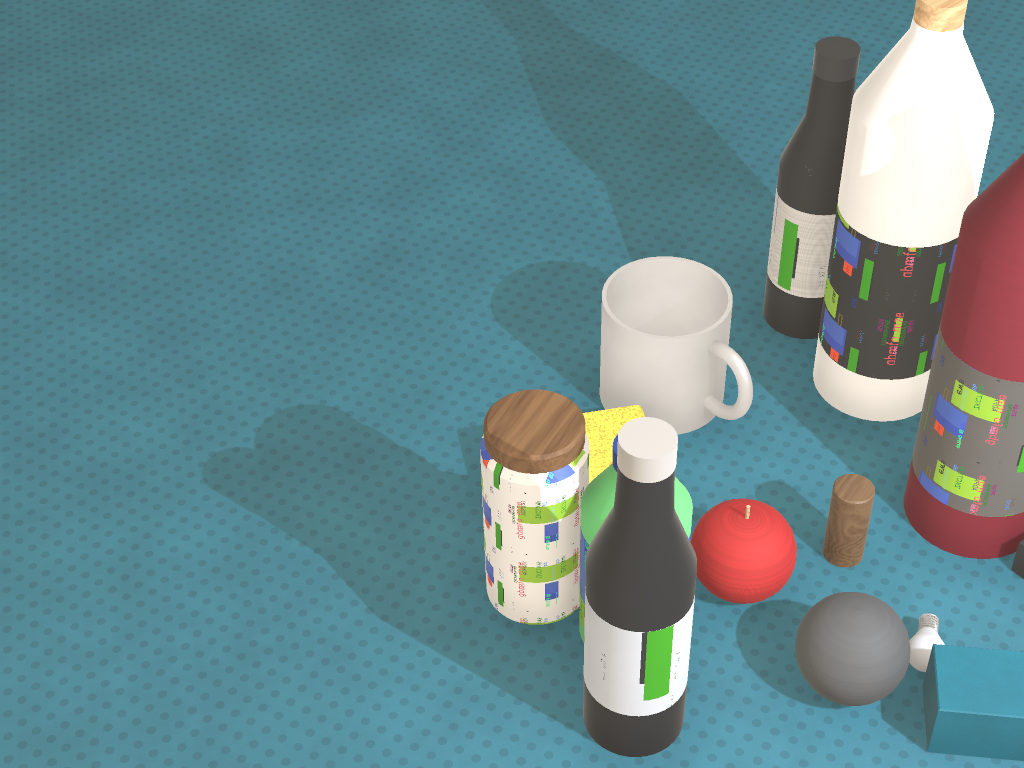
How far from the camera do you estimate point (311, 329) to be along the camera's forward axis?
1.229 m

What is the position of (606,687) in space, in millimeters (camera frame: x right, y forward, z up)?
(53, 905, -170)

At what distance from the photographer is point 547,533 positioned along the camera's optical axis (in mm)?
950

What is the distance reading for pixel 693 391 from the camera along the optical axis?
111.3 centimetres

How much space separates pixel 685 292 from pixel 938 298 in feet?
0.589

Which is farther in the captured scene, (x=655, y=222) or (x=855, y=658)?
(x=655, y=222)

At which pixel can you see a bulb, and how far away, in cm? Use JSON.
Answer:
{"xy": [924, 641], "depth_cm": 96.8}

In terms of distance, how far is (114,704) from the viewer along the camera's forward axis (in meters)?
0.975

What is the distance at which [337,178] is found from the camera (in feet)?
4.511

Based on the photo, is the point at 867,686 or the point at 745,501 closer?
the point at 867,686

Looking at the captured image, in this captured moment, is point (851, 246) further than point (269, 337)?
No

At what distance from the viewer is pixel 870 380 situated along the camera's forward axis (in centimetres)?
111.9

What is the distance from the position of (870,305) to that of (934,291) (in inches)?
1.67

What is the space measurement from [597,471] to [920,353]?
24.0cm

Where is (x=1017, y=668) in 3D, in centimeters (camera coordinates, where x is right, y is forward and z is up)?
(29.2, 93.0, -16.4)

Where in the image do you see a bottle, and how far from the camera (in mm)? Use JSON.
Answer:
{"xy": [901, 216], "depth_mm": 1024}

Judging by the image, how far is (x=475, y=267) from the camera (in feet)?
4.203

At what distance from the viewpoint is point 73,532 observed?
3.540ft

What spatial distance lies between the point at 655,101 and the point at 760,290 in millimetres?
278
